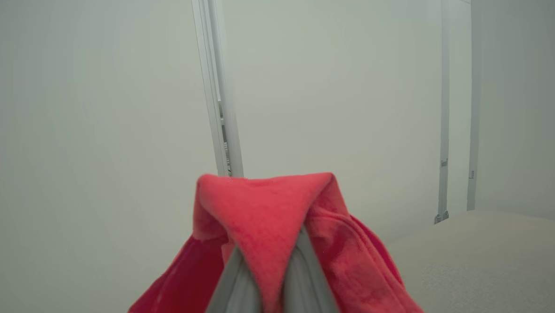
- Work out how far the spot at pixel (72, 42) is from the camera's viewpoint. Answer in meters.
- About 0.486 meters from the camera.
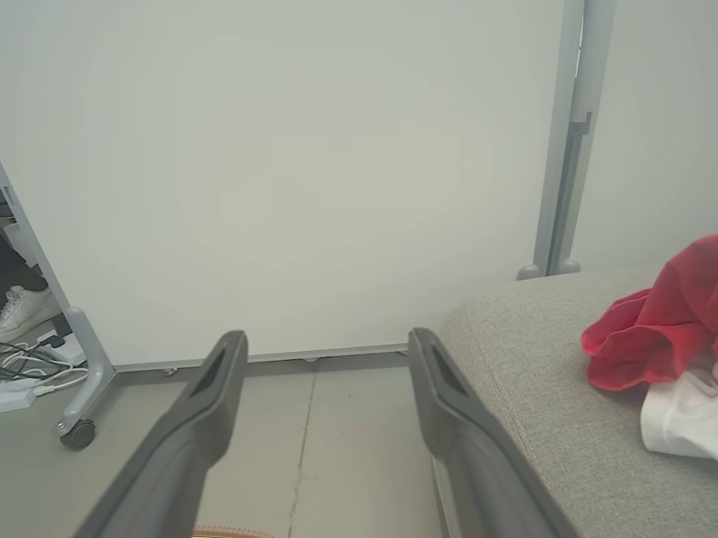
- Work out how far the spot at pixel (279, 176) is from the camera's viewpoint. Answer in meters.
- About 0.725 meters from the camera.
